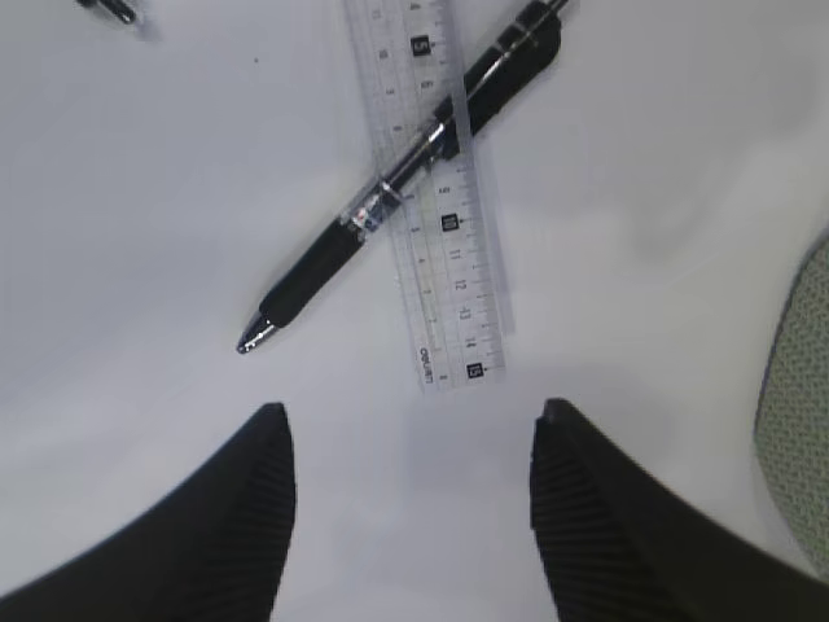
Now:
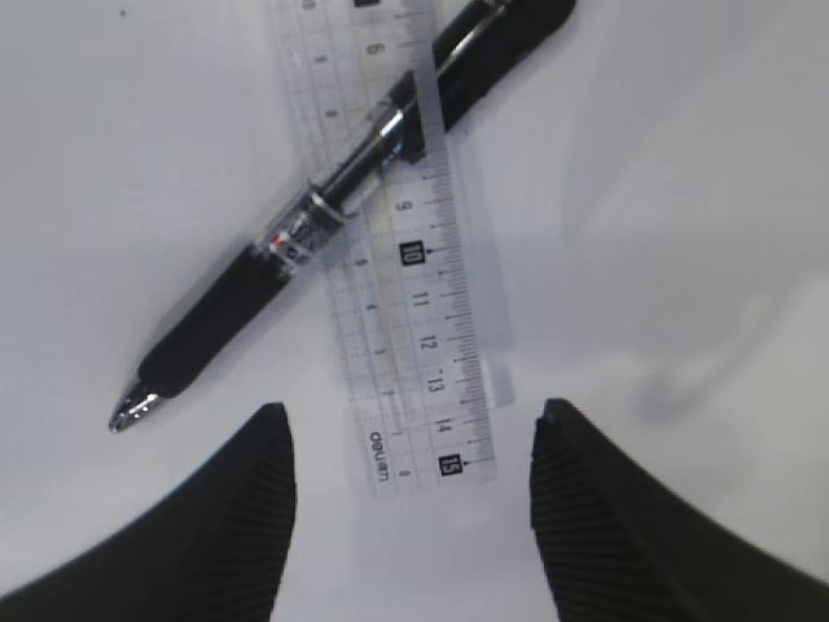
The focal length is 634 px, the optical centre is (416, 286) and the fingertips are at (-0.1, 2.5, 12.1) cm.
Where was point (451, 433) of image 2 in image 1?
[475, 348]
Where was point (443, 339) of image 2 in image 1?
[470, 282]
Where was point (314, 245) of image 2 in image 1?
[382, 218]
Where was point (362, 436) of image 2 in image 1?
[414, 351]
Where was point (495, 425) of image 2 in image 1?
[503, 347]
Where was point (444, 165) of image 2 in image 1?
[471, 161]
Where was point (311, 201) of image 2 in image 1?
[381, 188]
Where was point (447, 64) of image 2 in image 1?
[473, 92]
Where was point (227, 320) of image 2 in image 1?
[323, 270]
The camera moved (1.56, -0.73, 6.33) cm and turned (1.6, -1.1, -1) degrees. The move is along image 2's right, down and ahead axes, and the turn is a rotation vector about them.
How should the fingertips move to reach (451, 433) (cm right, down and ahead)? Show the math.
In image 1: (475, 348)
Lens distortion: small
Without the rotation = (475, 348) rotated by (-1.6, 1.1, 1) degrees = (486, 367)
Disparity in y = 367 - 433 = -66 px
Pixels from centre = 367 - 286 = 81 px
Depth = (focal length * move down - pixels from centre * move ahead) / disparity = (634 * (-0.73) - 81 * 6.33) / (-66) = (-462.82 - 512.73) / (-66) = -975.55 / (-66) = 14.8 cm
Right of the camera = (x - centre x) * depth / focal length = (451 - 416) * 14.8 / 634 = 0.8 cm
Down from the camera = (y - centre y) * depth / focal length = (433 - 286) * 14.8 / 634 = 3.4 cm
From the fingertips = (right, down, depth) - fingertips = (0.8, 3.4, 14.8) - (-0.1, 2.5, 12.1) = (0.9, 0.9, 2.7) cm
Is that point where the fingertips would close? no
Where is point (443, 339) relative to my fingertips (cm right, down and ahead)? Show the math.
In image 1: (470, 282)
Lens distortion: small
Without the rotation = (470, 282) rotated by (-1.6, 1.1, 1) degrees = (482, 301)
Disparity in x = 482 - 443 = 39 px
Pixels from centre = 482 - 416 = 66 px
Depth = (focal length * move right - pixels from centre * move ahead) / disparity = (634 * 1.56 - 66 * 6.33) / 39 = (989.04 - 417.78) / 39 = 571.26 / 39 = 14.6 cm
Right of the camera = (x - centre x) * depth / focal length = (443 - 416) * 14.6 / 634 = 0.6 cm
Down from the camera = (y - centre y) * depth / focal length = (339 - 286) * 14.6 / 634 = 1.2 cm
From the fingertips = (right, down, depth) - fingertips = (0.6, 1.2, 14.6) - (-0.1, 2.5, 12.1) = (0.7, -1.3, 2.5) cm
Is that point where the fingertips would close? no
